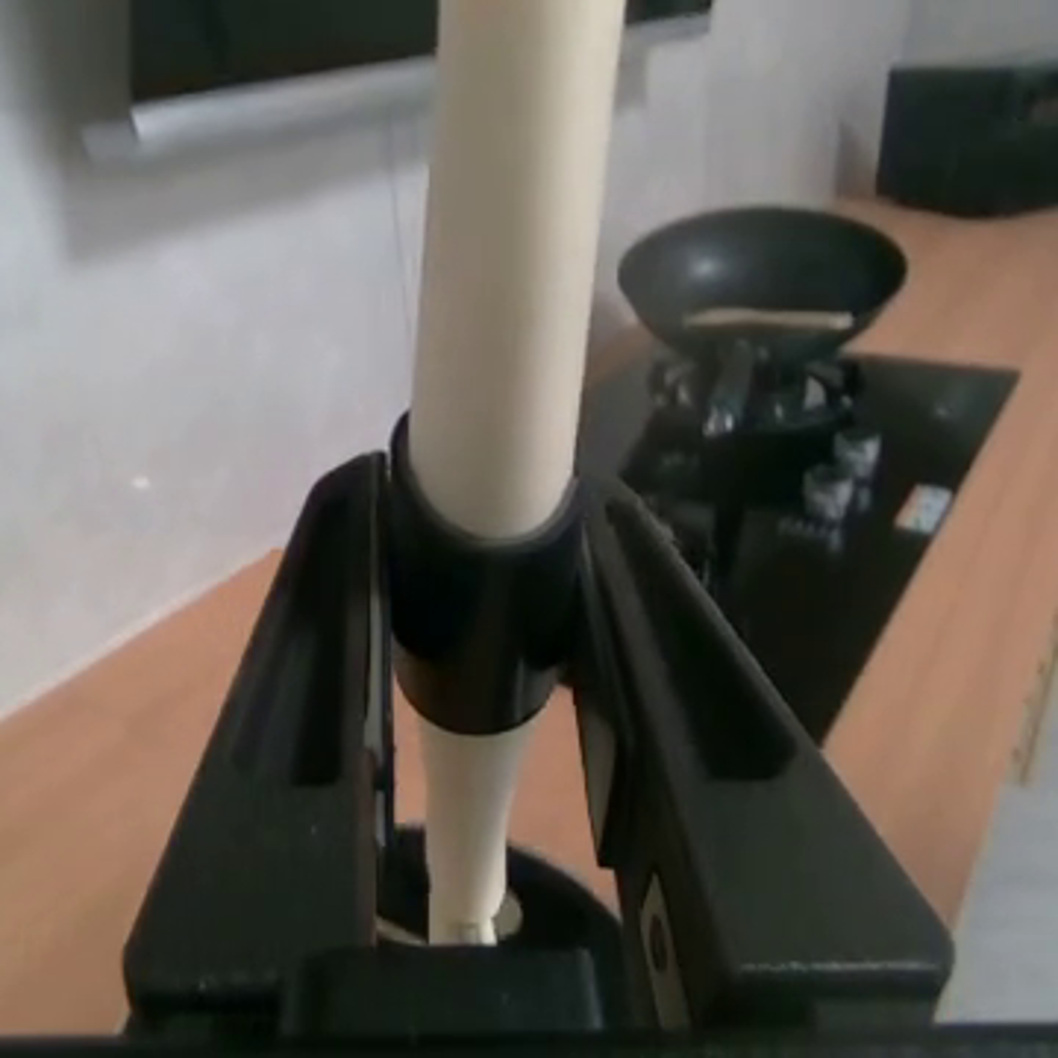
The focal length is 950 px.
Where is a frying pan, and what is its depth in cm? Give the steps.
Position in the image: (794, 274)
Edge pixels: (618, 275), (890, 296)
Size in pixels = √((890 − 618)² + (296 − 275)²) = 273 px
Actual size ≈ 29.0 cm
Depth = focal length × actual size ÷ size in pixels = 950 × 29.0 ÷ 273 = 100.9 cm
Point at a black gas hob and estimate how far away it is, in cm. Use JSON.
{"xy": [806, 562], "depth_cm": 77.6}
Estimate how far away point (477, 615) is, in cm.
10.4
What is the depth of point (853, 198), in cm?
182.9
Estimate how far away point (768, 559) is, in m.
0.785
